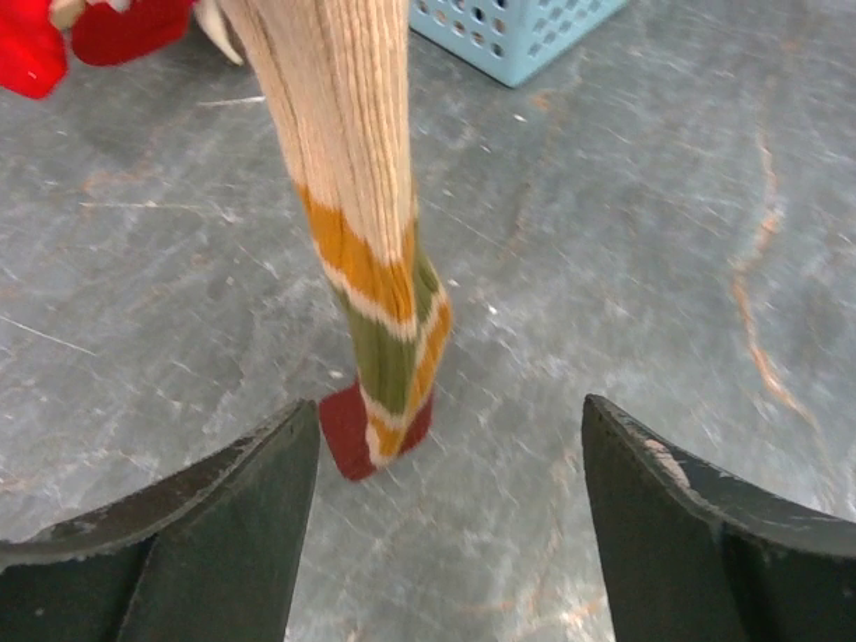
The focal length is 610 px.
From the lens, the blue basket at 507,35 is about 13.2 inches away.
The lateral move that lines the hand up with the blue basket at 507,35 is 1.2 inches right.
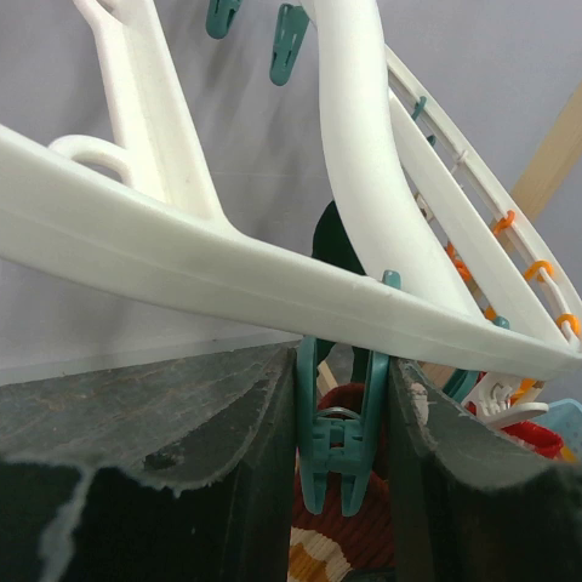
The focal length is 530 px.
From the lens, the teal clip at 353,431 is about 5.1 inches away.
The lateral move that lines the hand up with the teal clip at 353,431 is 0.1 inches right.
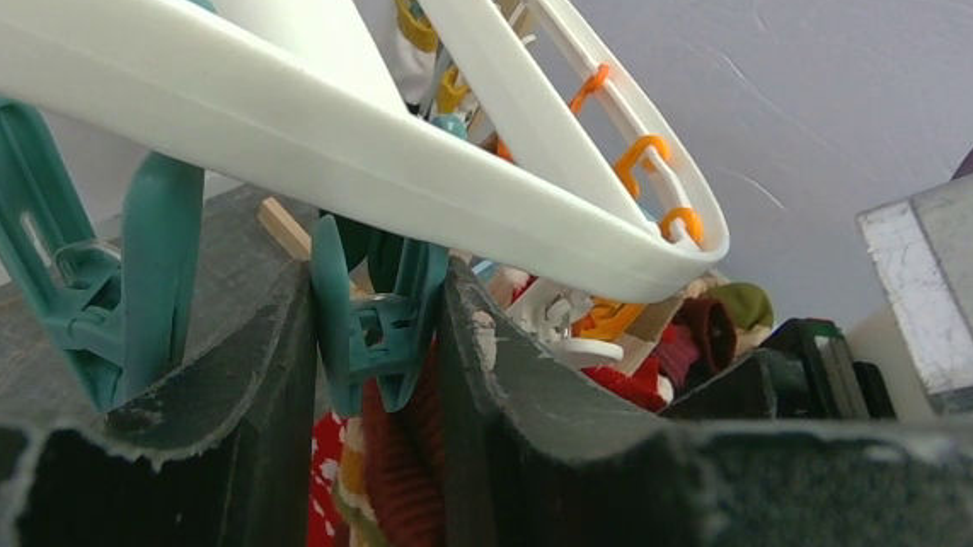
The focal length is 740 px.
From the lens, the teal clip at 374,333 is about 5.3 inches away.
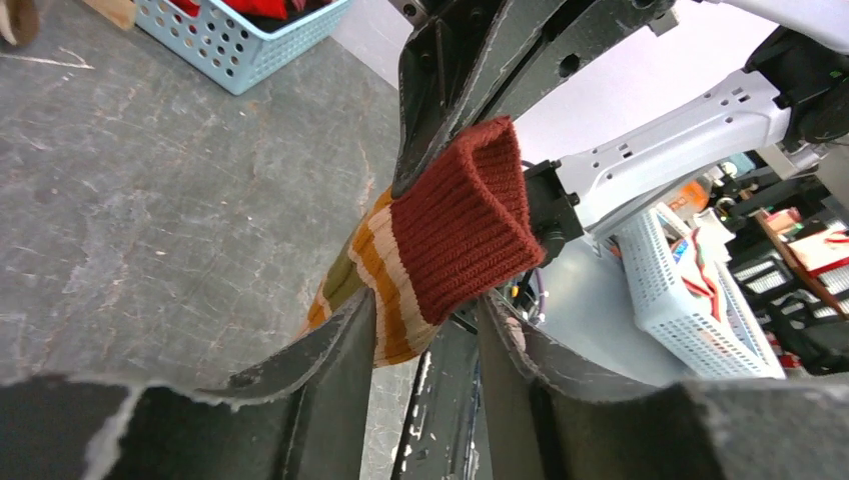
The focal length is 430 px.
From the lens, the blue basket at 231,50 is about 16.1 inches away.
